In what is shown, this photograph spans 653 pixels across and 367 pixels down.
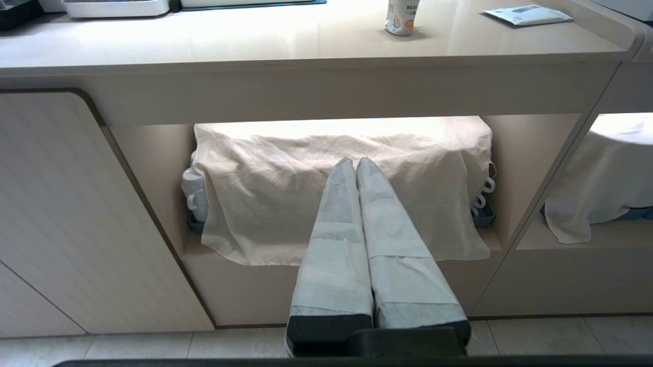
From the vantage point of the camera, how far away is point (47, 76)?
495 millimetres

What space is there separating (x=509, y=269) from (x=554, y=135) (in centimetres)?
42.1

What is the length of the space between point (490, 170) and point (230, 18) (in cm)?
70.0

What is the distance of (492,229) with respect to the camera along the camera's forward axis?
87.6cm

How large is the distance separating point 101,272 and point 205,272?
0.26 metres

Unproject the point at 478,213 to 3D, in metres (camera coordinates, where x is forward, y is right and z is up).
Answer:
(0.876, 0.397, -0.069)

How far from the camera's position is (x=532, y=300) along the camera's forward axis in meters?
1.02

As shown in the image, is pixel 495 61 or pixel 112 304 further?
pixel 112 304

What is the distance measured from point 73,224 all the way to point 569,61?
3.239ft

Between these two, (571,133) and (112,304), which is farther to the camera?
(112,304)

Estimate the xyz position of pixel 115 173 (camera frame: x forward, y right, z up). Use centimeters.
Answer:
(61.8, -39.9, 2.5)

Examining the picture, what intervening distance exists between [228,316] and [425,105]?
87.0 centimetres

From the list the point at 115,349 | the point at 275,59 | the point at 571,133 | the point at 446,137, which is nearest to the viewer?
the point at 275,59

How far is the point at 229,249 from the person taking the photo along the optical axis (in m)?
0.84

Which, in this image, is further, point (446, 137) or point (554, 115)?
point (446, 137)

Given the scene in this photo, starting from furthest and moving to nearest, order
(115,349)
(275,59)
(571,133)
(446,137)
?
1. (115,349)
2. (446,137)
3. (571,133)
4. (275,59)

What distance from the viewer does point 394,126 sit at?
85.3cm

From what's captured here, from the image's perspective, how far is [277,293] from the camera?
95.0 cm

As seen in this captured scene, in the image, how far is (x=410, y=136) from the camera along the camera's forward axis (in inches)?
32.57

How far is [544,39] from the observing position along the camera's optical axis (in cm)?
53.1

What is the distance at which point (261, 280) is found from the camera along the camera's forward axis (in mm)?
900

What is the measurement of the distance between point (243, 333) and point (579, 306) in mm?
1096

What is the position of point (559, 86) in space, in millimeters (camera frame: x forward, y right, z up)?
(532, 372, 161)
